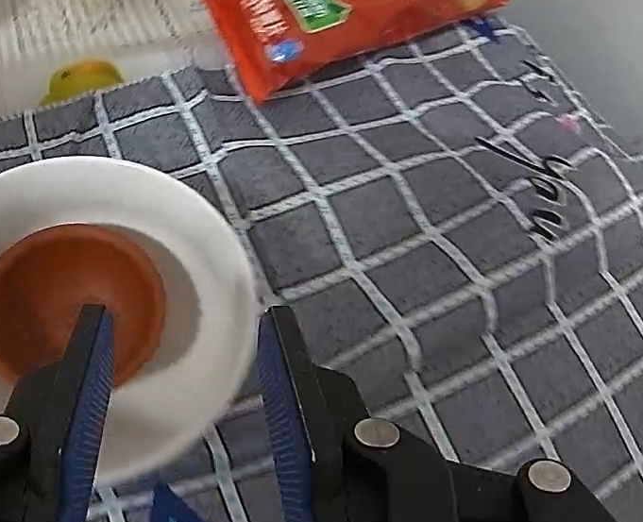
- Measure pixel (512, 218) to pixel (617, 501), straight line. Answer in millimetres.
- Approx. 145 mm
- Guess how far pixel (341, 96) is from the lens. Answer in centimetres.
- Approx. 32.8 cm
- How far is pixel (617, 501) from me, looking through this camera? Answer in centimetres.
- Approx. 22.2 cm
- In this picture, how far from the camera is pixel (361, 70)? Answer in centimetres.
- Approx. 34.2 cm
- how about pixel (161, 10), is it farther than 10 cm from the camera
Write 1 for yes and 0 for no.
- 1
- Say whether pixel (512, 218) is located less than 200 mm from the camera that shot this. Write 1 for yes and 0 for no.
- 0
